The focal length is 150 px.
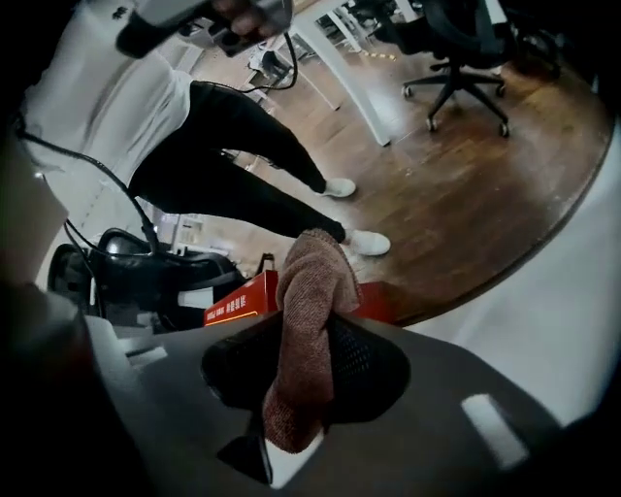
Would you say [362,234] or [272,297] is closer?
[272,297]

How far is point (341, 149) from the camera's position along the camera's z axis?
82.5cm

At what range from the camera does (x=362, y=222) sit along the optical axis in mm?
672

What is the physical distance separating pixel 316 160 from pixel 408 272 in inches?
35.22

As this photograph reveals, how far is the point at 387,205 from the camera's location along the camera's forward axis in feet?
1.989

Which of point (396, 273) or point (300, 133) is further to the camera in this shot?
point (300, 133)

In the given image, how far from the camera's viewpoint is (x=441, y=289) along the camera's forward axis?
427 mm

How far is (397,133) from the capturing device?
0.607 meters

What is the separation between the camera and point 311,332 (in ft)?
0.278

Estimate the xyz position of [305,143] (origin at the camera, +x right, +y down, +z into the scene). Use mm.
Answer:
(-54, -858, 1068)

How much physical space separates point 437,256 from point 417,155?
47.4 centimetres

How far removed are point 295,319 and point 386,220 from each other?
0.637 metres

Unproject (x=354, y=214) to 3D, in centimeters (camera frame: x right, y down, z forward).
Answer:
(21.4, -16.2, 70.5)

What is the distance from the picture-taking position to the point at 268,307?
14.8 centimetres

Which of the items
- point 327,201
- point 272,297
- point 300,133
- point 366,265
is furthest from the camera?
point 300,133

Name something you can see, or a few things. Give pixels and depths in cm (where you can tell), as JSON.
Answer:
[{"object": "brown cloth", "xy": [310, 292], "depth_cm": 9.3}, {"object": "office chair", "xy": [467, 49]}]

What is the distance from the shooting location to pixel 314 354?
0.082m

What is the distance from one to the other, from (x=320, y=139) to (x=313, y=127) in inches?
8.67
